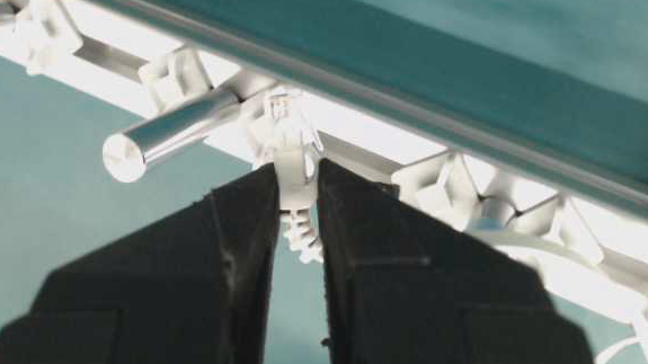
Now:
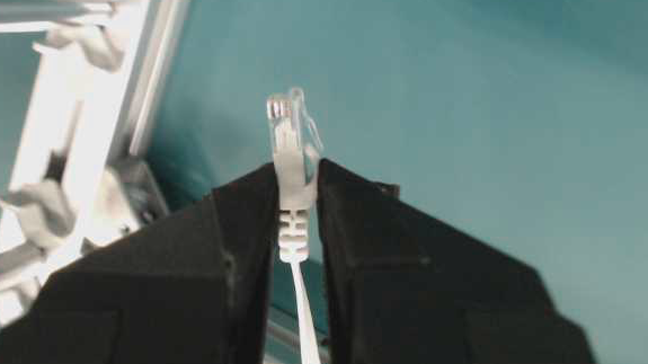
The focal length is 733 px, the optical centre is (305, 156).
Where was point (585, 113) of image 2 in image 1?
out of view
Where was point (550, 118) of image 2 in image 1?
out of view
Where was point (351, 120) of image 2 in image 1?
out of view
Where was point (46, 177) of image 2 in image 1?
out of view
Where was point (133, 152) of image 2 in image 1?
out of view
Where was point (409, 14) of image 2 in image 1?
out of view
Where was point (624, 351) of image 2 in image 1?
out of view
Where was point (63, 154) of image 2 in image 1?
out of view
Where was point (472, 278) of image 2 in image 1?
on the gripper
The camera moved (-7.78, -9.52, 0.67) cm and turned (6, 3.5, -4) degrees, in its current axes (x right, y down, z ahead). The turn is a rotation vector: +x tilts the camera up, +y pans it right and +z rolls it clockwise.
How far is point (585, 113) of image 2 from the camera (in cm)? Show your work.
Same point in image 1: out of view, so can't triangulate
Estimated depth ≈ 20.7 cm
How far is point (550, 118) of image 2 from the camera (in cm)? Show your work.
Same point in image 1: out of view, so can't triangulate
Estimated depth ≈ 21.1 cm
